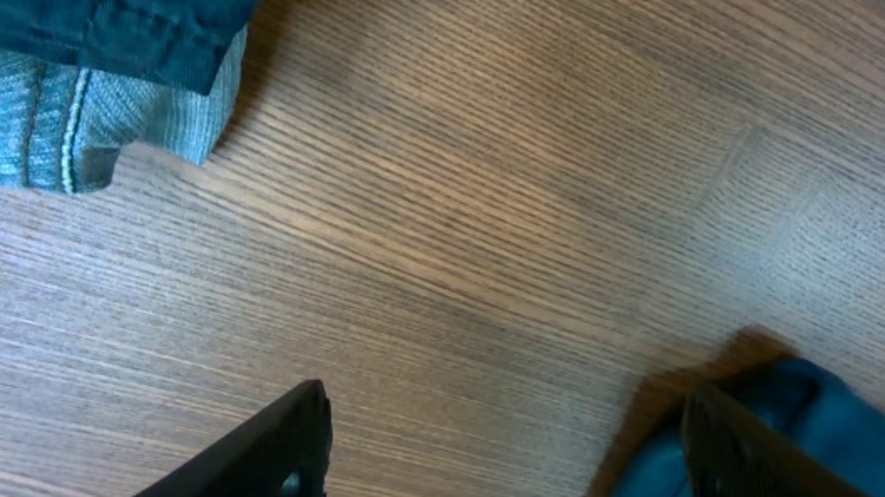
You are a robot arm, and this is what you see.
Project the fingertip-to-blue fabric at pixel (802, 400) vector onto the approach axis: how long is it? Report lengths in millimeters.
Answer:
88 millimetres
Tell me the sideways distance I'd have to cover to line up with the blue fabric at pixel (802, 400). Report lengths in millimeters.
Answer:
Right by 115 millimetres
